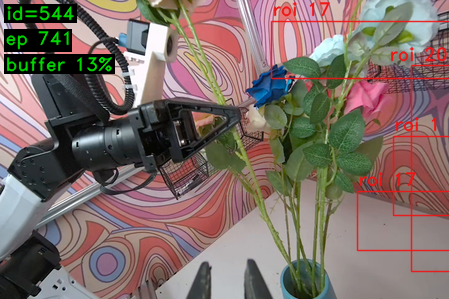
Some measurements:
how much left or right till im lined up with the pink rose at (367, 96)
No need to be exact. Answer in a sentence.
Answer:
The side offset from the fingertips to the pink rose at (367, 96) works out to 17 centimeters right.
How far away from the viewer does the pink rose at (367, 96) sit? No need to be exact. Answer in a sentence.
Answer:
The depth of the pink rose at (367, 96) is 26 centimeters.
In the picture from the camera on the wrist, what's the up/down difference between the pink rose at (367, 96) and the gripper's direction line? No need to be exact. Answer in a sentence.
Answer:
The up/down move of the end effector in its own frame that lines it up with the pink rose at (367, 96) is 3 centimeters up.
